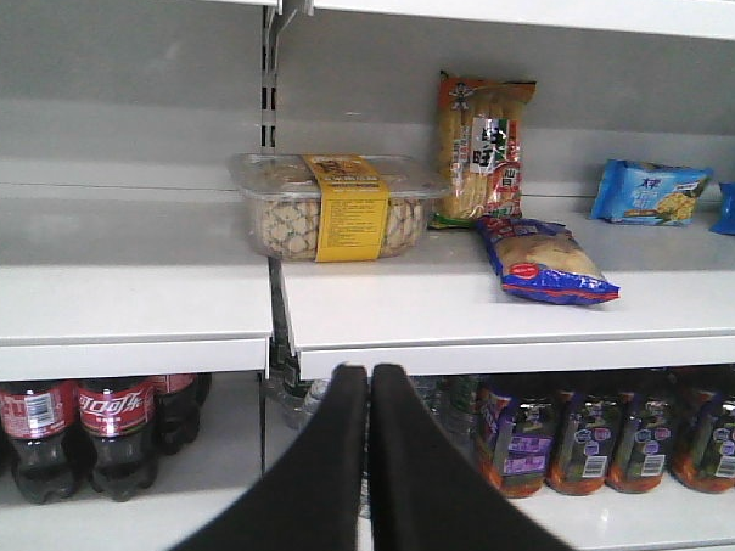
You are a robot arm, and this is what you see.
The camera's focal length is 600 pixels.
The image puts the spot at pixel column 438, row 63 at a depth of 80.2 cm.
In camera coordinates, the spot at pixel column 181, row 76 has a depth of 75.1 cm.
The distance between the lens and the spot at pixel column 444, row 208 is 79.4 cm.
Measured from the camera, the spot at pixel column 686, row 397 is 77.0 cm away.
The z-distance from the camera to the spot at pixel column 572, row 40 is 82.2 cm.
The depth of the spot at pixel column 205, row 296 is 58.9 cm.
